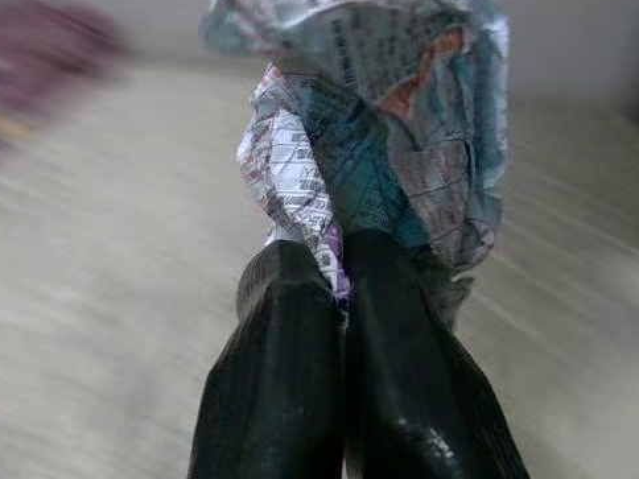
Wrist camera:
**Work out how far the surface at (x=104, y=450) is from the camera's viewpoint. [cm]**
47.9 cm.

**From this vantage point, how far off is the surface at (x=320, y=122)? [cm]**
9.9 cm.

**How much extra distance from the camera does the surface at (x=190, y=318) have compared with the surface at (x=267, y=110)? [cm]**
51.7 cm.

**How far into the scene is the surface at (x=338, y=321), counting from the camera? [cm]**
7.2 cm.

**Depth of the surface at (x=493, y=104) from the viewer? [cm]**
10.1 cm.

